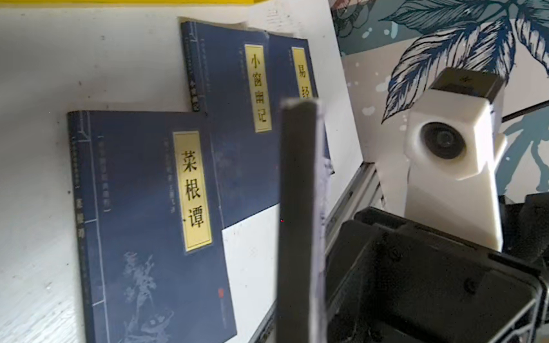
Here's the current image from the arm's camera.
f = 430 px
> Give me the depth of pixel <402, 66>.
The camera sees pixel <402, 66> at a depth of 80.3 centimetres.
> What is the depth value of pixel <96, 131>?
The range from the camera to pixel <96, 131> is 30.2 centimetres.
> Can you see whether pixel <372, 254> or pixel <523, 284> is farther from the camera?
Seen from the camera, of pixel <372, 254> and pixel <523, 284> the further one is pixel <372, 254>.
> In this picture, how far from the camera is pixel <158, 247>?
Pixel <158, 247> is at a depth of 34.3 centimetres.
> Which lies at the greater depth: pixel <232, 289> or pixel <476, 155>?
Given pixel <232, 289> and pixel <476, 155>, the farther one from the lens is pixel <232, 289>.
